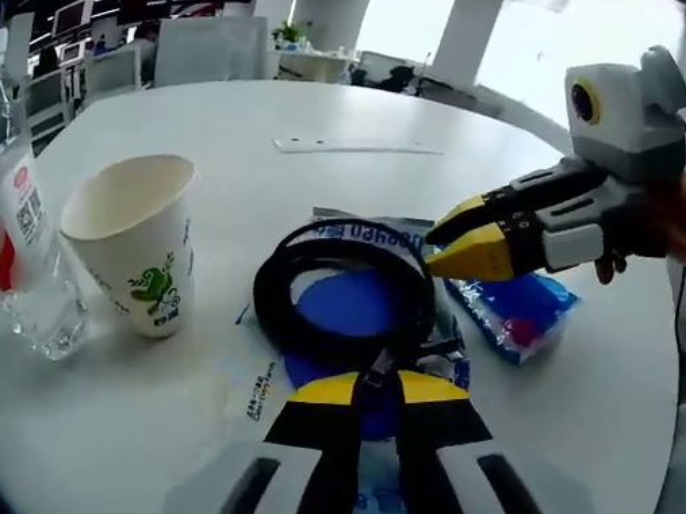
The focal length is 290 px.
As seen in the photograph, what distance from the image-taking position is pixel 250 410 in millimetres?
112

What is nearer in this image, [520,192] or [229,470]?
[229,470]

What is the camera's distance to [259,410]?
11.3 centimetres

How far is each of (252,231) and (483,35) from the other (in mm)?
3042

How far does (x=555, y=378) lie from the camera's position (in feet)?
0.522

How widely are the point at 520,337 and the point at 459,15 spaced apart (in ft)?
10.937

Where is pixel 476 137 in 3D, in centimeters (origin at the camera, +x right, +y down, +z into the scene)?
(37.1, -33.9, 69.3)

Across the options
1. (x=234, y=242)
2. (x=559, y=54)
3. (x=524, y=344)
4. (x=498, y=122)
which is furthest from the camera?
(x=559, y=54)

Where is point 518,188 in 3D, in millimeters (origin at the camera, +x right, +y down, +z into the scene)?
(108, -43, 150)

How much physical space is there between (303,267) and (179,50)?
1067 millimetres

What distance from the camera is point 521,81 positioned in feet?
5.979

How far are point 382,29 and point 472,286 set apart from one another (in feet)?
13.831

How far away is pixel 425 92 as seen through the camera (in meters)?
2.400

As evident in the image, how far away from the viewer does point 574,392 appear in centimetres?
14.8

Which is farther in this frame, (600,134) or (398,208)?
(398,208)

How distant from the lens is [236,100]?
510 mm

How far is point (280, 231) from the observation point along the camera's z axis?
225mm

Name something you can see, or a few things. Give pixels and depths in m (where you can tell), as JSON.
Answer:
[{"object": "bottle", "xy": [11, 238]}, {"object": "coiled cable", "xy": [341, 306]}, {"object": "paper cup", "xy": [138, 238], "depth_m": 0.090}, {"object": "flat blue-and-clear plastic bag", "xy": [361, 325]}]
